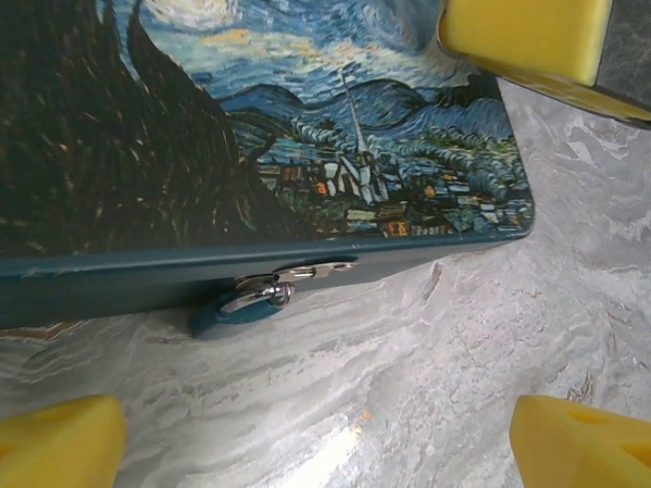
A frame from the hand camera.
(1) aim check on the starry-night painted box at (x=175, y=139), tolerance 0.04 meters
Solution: no
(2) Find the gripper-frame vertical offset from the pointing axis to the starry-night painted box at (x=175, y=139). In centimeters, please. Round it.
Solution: up: 6 centimeters
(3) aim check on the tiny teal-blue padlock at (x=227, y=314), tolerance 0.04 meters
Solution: yes
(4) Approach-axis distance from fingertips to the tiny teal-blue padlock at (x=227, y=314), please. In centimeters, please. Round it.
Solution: about 4 centimeters
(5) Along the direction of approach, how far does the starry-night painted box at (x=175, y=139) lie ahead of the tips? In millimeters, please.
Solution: about 12 millimeters
